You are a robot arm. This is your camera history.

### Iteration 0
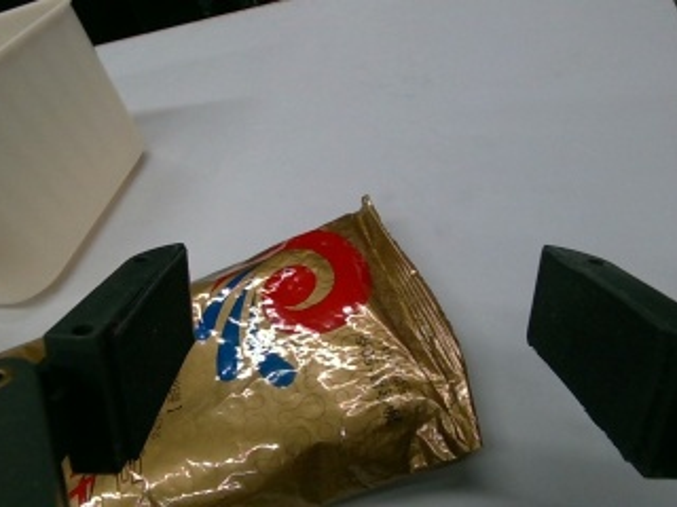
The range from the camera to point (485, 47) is 26.2 cm.
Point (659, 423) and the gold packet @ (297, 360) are 8.4 cm apart.
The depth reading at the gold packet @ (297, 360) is 12.9 cm.

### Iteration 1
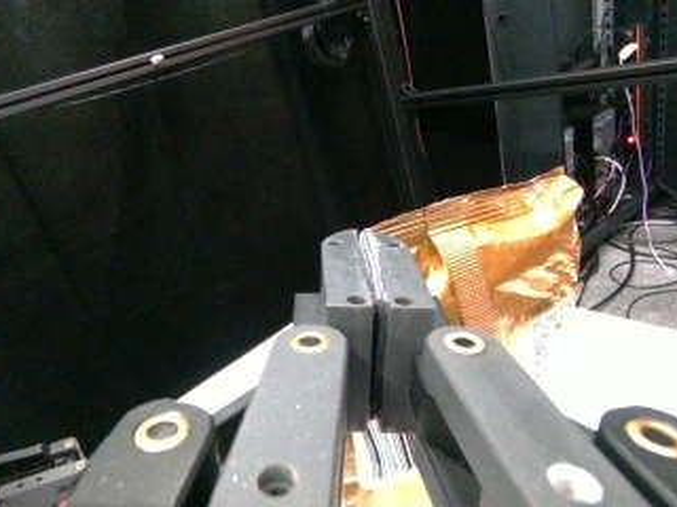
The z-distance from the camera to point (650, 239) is 175.3 cm.
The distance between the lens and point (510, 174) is 134.3 cm.
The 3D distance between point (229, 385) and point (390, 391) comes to 47.4 cm.
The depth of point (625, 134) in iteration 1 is 171.8 cm.
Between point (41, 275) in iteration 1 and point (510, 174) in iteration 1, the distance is 125.2 cm.
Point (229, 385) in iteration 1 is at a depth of 52.2 cm.
